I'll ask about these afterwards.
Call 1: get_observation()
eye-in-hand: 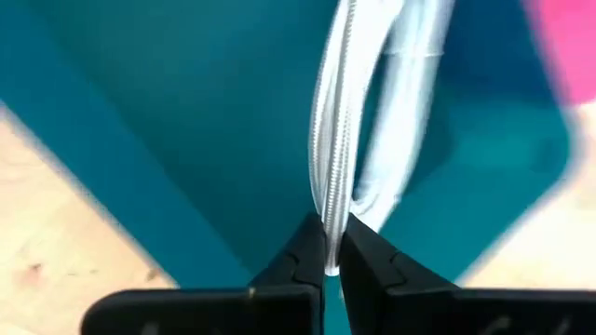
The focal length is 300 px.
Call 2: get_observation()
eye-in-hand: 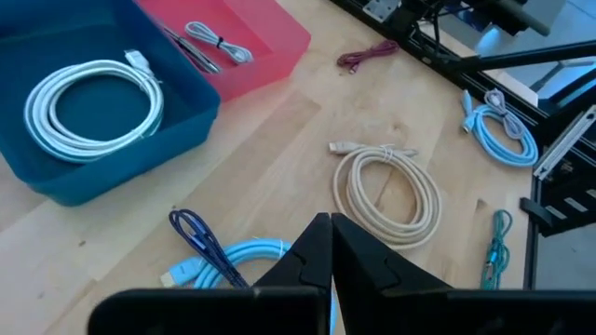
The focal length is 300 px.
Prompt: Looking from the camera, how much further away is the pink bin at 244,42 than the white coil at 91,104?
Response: 13.9 cm

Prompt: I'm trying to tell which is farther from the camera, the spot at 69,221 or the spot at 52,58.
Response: the spot at 52,58

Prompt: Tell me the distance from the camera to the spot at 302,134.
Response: 42.6 cm

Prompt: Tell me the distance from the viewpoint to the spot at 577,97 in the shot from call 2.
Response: 54.4 cm

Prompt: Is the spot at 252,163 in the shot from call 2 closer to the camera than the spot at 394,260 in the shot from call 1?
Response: nope

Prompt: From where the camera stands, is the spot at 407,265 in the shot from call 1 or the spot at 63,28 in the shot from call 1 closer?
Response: the spot at 407,265 in the shot from call 1

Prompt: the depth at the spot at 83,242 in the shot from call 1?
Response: 14.5 cm

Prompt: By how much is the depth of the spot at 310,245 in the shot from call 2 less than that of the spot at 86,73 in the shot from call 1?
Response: 5.5 cm

